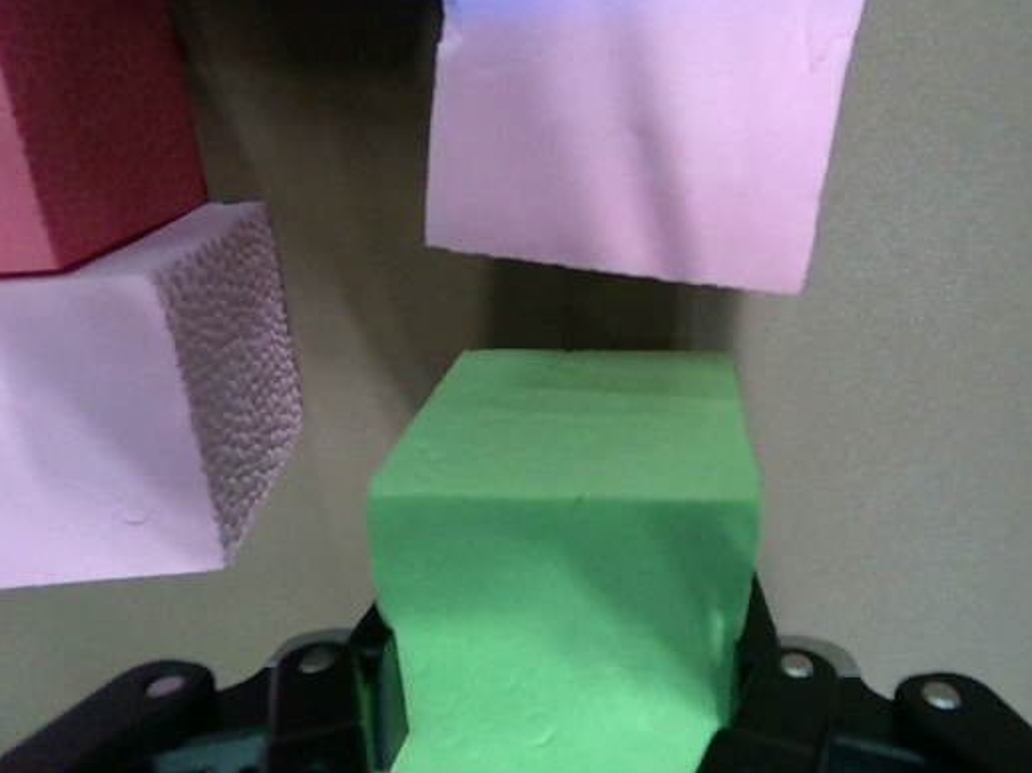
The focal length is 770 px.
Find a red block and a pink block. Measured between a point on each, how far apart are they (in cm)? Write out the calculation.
Red block: pixel (74, 80), depth ≈ 13.1 cm
Pink block: pixel (652, 60), depth ≈ 10.8 cm
Gap across the image ≈ 9.8 cm
Depth gap = 13.1 - 10.8 = 2.3 cm
Straight-line distance = sqrt(gap across the image^2 + depth gap^2) = sqrt(9.8^2 + 2.3^2) = 10.1 cm
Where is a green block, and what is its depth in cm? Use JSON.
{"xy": [562, 534], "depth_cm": 11.2}
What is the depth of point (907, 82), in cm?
16.1
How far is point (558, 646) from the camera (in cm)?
11.8
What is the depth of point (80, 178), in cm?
13.2
